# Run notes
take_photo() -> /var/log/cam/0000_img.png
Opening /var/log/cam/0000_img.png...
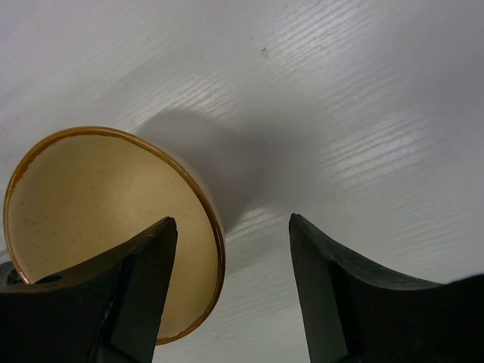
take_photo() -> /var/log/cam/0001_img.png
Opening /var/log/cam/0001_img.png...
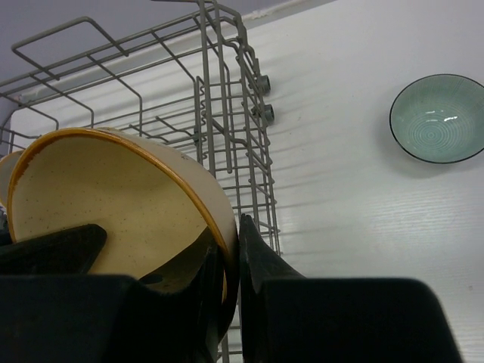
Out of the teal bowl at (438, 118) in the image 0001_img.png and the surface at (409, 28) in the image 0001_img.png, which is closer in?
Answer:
The teal bowl at (438, 118) in the image 0001_img.png is closest.
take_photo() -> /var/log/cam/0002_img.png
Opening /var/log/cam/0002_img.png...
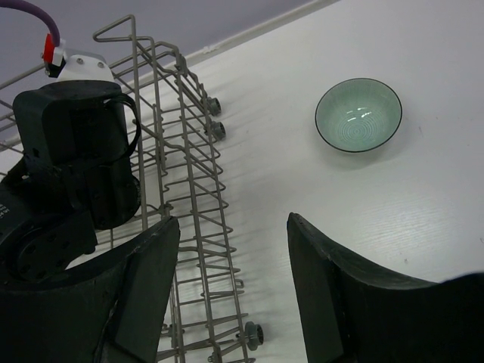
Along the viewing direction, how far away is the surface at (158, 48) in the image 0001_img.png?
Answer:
57.7 centimeters, roughly.
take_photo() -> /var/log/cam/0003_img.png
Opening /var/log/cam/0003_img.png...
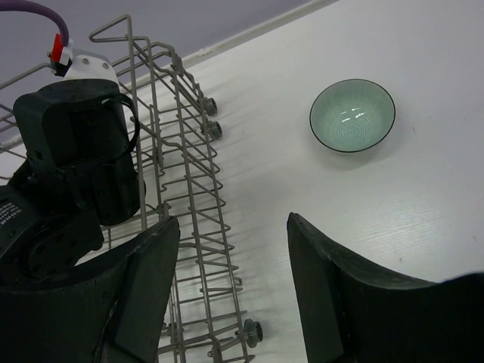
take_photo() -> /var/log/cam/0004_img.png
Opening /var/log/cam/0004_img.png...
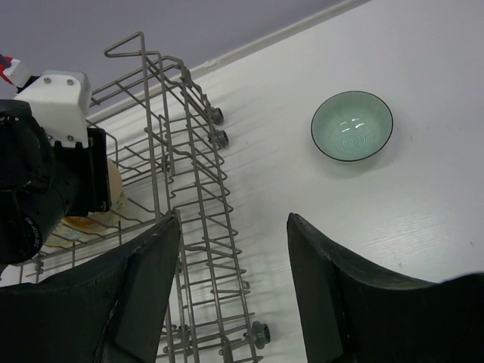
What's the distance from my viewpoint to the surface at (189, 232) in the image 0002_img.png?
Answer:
That's 49.7 centimeters.
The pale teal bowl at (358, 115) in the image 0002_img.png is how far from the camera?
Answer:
Somewhere near 44.1 centimeters.
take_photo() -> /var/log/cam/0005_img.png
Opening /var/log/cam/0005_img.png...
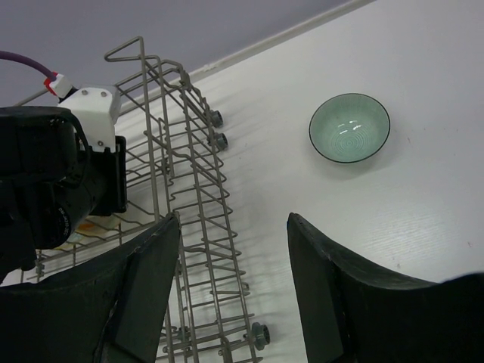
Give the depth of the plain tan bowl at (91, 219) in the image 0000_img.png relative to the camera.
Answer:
Its depth is about 18.0 centimeters.
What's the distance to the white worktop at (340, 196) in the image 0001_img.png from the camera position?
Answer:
That's 41.6 centimeters.
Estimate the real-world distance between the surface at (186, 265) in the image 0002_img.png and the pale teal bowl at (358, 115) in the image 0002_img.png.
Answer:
Approximately 34.9 centimeters.
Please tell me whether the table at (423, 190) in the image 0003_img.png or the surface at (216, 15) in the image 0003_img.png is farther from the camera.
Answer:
The surface at (216, 15) in the image 0003_img.png is deeper.
